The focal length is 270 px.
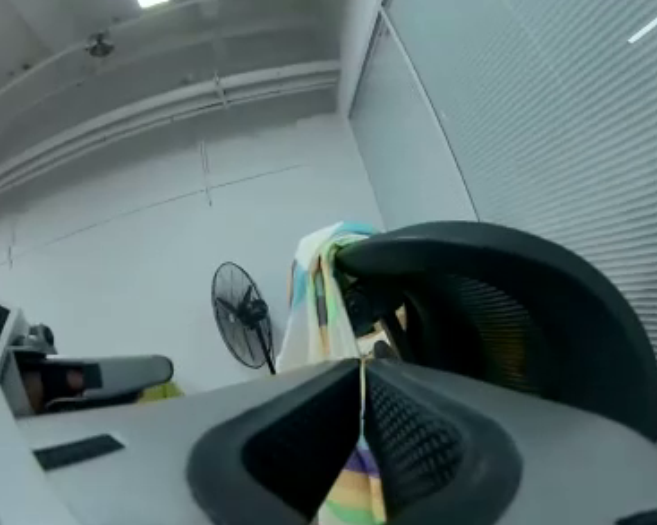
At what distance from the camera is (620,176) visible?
380mm

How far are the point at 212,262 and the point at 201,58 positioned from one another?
1847 millimetres

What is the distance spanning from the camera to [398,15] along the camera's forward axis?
0.942 metres

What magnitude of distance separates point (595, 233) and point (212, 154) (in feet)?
8.796

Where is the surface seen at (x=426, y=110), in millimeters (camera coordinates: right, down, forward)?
(432, -680, 1035)

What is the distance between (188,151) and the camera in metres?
2.295

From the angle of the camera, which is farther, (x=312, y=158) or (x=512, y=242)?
(x=312, y=158)

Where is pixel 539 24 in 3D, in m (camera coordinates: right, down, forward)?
(0.527, -0.598, 0.397)

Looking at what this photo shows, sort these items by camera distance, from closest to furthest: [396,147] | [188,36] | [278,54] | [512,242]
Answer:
1. [512,242]
2. [396,147]
3. [188,36]
4. [278,54]

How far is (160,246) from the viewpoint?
2.196 meters

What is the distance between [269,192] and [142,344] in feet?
5.551

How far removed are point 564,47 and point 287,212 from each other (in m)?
2.103

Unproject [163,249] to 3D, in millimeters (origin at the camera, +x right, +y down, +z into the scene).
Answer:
(-1409, -74, 2195)

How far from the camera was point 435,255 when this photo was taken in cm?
12.5

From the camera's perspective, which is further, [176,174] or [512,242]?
[176,174]

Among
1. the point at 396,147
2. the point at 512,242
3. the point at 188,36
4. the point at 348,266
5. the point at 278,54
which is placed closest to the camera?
the point at 512,242

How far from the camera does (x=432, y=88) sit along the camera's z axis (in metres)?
0.943

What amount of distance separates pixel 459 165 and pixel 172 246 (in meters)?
2.247

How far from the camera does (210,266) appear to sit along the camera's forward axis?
86.69 inches

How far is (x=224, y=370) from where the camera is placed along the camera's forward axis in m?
2.140

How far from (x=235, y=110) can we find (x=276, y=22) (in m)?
0.912

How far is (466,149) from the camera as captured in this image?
2.909 feet

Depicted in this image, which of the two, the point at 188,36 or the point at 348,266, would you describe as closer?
the point at 348,266
